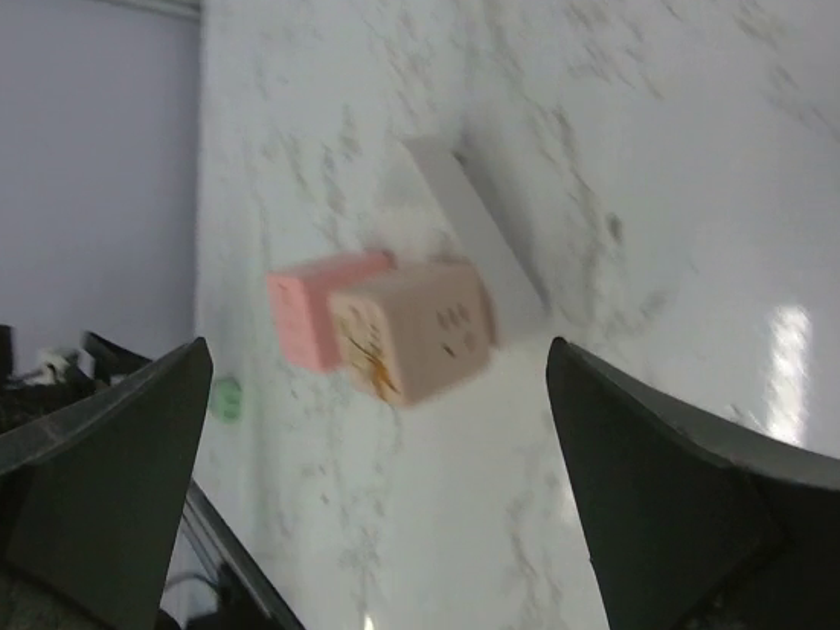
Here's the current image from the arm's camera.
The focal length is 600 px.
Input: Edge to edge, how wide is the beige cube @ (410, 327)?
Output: 7.6 centimetres.
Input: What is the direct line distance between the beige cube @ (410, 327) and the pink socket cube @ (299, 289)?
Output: 8.8 centimetres.
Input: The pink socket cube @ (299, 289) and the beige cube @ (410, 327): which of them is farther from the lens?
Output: The pink socket cube.
